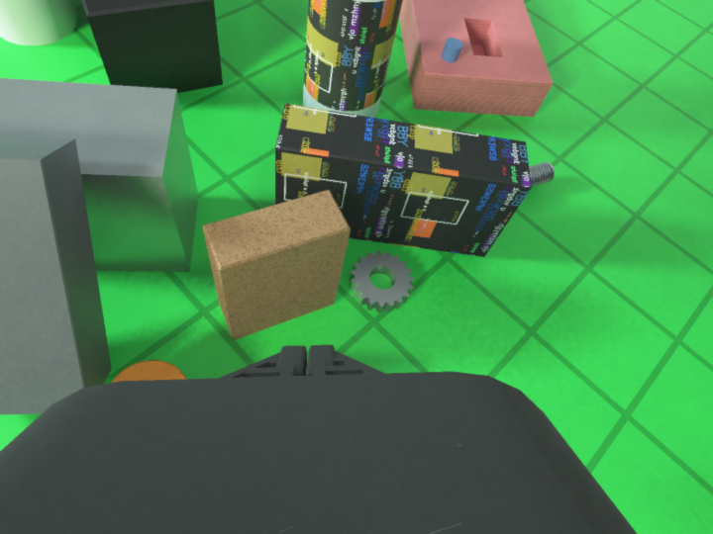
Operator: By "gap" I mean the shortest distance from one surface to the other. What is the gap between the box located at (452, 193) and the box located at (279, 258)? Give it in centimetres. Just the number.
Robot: 2.2
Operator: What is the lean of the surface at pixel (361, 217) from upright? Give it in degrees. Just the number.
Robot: 0
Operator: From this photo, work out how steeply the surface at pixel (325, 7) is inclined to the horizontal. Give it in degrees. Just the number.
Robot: 90
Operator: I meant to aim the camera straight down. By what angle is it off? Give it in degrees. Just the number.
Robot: 31
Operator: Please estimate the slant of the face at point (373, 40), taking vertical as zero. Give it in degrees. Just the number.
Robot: 0
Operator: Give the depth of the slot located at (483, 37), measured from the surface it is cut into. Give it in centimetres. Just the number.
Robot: 1.9
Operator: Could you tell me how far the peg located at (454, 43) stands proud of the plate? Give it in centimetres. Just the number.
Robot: 1.0
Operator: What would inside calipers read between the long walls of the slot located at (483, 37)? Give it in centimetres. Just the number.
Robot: 1.9
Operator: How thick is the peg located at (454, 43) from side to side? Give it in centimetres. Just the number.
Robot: 1.0
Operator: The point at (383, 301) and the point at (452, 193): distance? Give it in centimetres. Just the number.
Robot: 5.9
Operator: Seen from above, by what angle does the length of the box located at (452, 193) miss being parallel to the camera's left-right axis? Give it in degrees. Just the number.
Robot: 4
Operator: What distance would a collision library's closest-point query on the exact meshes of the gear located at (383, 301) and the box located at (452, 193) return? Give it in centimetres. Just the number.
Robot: 0.9
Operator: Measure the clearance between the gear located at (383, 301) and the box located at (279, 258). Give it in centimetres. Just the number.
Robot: 1.0
